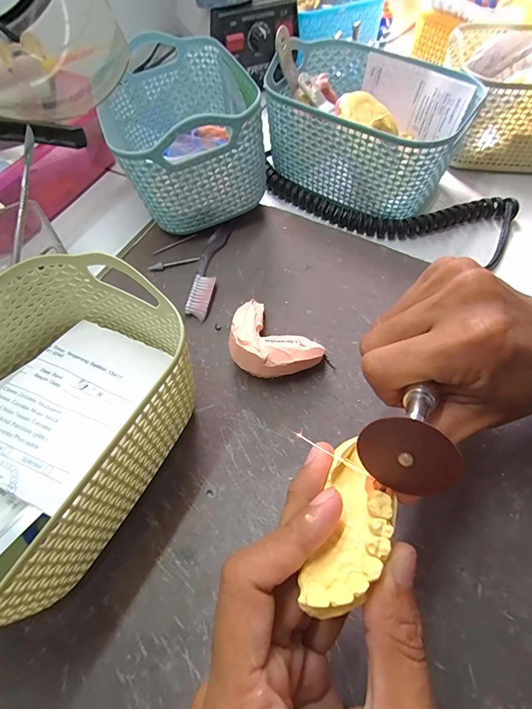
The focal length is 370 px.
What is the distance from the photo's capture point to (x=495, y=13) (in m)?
0.376

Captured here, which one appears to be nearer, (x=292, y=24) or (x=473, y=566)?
(x=473, y=566)

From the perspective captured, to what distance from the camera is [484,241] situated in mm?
335

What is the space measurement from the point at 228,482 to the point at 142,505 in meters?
0.052

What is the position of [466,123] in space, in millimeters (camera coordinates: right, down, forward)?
(167, -192, 311)

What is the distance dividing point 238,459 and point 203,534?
4.6cm

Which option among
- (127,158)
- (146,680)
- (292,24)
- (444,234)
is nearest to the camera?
(146,680)

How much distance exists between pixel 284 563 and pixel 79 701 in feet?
0.477

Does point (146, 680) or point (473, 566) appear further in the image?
point (473, 566)

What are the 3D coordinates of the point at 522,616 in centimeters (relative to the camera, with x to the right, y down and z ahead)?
(13.3, 13.5, 19.3)

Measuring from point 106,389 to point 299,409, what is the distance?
0.122 meters

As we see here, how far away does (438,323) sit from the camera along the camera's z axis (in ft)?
0.531

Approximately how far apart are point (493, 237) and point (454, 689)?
33.0 cm

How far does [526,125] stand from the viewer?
0.331m

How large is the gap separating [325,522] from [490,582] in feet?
0.450

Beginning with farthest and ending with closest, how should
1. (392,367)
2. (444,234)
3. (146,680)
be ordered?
1. (444,234)
2. (146,680)
3. (392,367)

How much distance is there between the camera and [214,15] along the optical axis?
1.264ft

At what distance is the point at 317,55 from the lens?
0.352 m

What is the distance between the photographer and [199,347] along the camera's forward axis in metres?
0.276

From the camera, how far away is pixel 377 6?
1.492 feet

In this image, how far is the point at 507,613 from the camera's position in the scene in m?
0.194

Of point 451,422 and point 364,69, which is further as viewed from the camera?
point 364,69

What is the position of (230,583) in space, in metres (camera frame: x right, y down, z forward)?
(-0.011, 0.073, 0.119)
